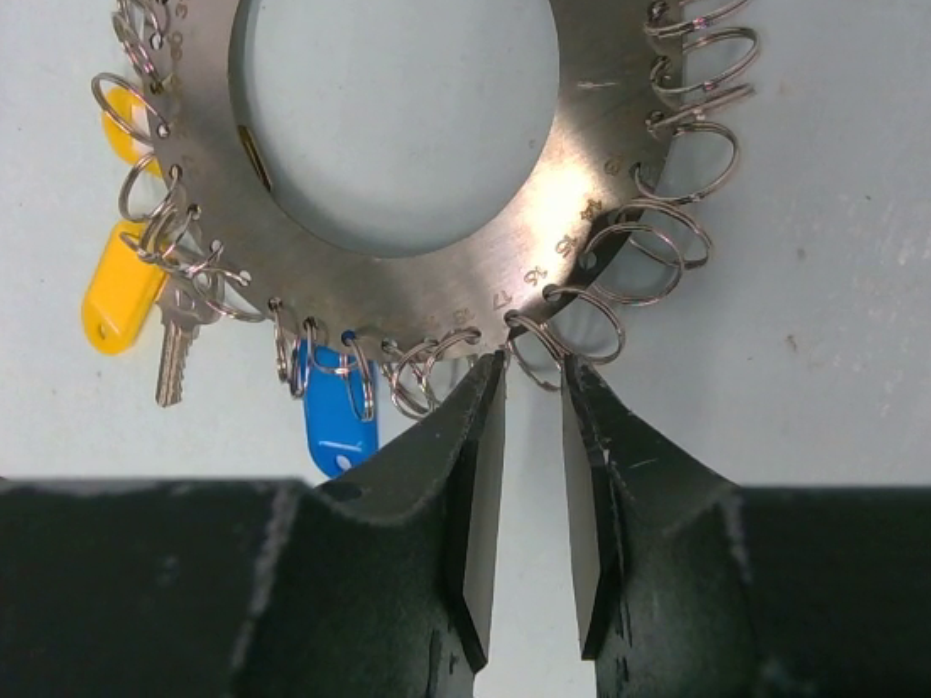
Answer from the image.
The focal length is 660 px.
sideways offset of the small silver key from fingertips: Left by 0.106 m.
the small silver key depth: 0.199 m.
